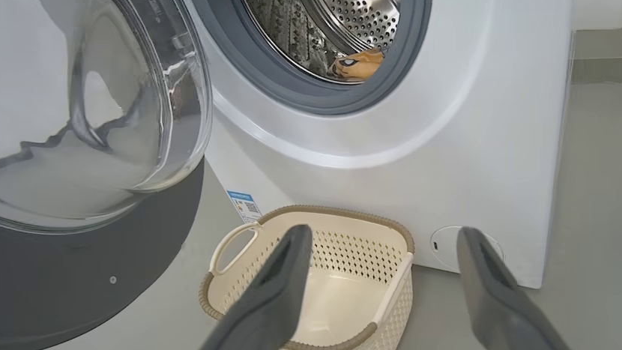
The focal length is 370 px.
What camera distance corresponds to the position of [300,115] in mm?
526

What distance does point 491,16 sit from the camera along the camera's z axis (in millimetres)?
304

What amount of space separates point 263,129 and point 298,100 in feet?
0.306

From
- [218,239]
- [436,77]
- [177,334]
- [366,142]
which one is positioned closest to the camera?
[436,77]

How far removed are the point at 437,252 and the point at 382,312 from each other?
17.4 cm

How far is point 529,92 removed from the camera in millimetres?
316

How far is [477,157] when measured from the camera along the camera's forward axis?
0.388 metres

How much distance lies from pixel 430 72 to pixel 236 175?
41.0cm

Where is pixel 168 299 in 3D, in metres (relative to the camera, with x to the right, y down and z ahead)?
(-0.259, 0.229, 0.727)

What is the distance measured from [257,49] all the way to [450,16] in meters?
0.290

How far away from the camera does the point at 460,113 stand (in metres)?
0.368

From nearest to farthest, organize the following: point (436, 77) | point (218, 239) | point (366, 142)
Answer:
1. point (436, 77)
2. point (366, 142)
3. point (218, 239)

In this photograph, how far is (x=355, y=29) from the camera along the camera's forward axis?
2.404 ft

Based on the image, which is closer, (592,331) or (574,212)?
(592,331)

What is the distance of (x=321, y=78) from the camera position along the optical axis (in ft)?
1.814

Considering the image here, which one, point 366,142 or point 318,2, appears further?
point 318,2

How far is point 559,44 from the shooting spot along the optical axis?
10.98 inches

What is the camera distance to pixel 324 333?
0.554 metres

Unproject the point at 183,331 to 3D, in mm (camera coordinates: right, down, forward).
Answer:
(-207, 260, 649)

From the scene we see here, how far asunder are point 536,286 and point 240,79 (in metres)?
0.503

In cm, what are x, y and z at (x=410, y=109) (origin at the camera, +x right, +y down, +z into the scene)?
(11.6, -7.7, 42.0)

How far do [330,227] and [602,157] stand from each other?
1.868ft

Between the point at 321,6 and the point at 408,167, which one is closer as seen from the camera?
the point at 408,167
